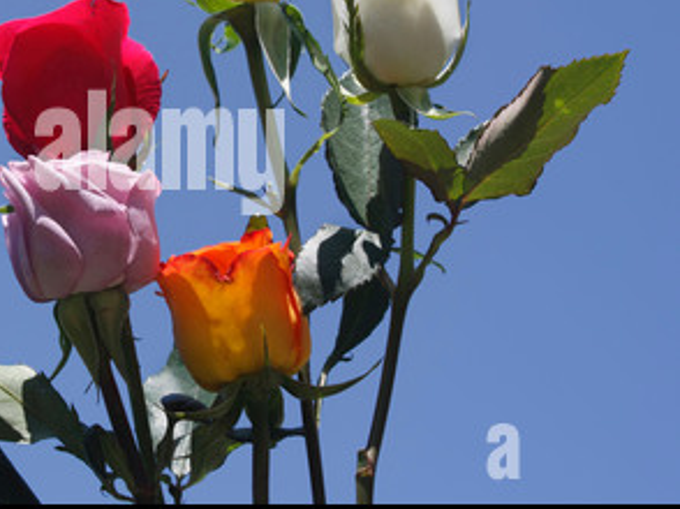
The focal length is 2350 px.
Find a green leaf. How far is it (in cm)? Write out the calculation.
Position in the image: (507, 135)
Edges: (419, 179), (621, 77)
Apparent size = √((621 - 419)² + (179 - 77)²) = 226 px
Actual size ≈ 7.4 cm
Depth = focal length × actual size / apparent size = 2350 × 7.4 / 226 = 76.9 cm
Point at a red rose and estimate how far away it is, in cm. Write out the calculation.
Position in the image: (70, 75)
Edges: (1, 93), (151, 56)
Apparent size = √((151 - 1)² + (93 - 56)²) = 154 px
Actual size ≈ 5.3 cm
Depth = focal length × actual size / apparent size = 2350 × 5.3 / 154 = 80.9 cm
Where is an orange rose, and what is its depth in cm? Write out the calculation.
Position in the image: (237, 311)
Edges: (202, 248), (285, 373)
Apparent size = √((285 - 202)² + (373 - 248)²) = 150 px
Actual size ≈ 5.0 cm
Depth = focal length × actual size / apparent size = 2350 × 5.0 / 150 = 78.3 cm
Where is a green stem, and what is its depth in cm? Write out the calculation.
Position in the image: (287, 225)
Edges: (250, 8), (324, 503)
Apparent size = √((324 - 250)² + (503 - 8)²) = 501 px
Actual size ≈ 17.4 cm
Depth = focal length × actual size / apparent size = 2350 × 17.4 / 501 = 81.6 cm
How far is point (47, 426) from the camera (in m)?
0.797
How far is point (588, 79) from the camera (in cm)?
76.2
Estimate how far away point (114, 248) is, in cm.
77.2
